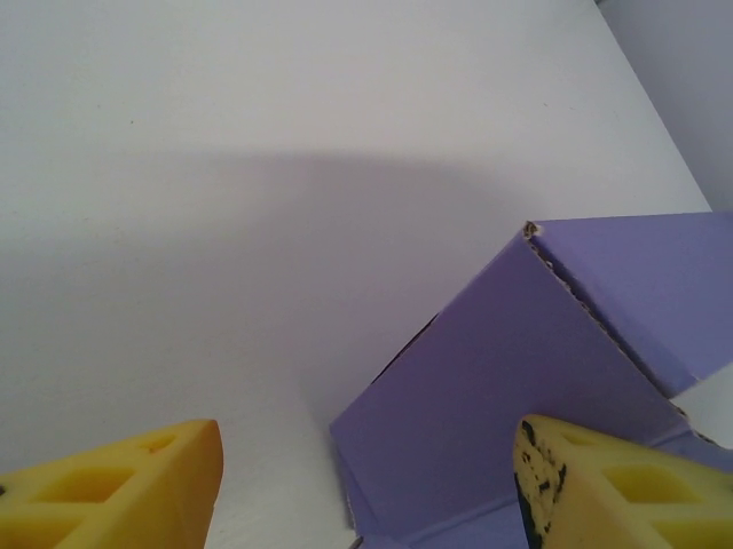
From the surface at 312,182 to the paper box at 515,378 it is 13.2cm.
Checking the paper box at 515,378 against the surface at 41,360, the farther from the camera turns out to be the surface at 41,360.
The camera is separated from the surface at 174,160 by 16.3cm.
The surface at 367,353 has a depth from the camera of 18.0cm.
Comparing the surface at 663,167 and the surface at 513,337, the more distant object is the surface at 663,167.
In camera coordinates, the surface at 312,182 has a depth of 19.7cm.
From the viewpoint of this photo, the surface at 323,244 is 18.8cm away.
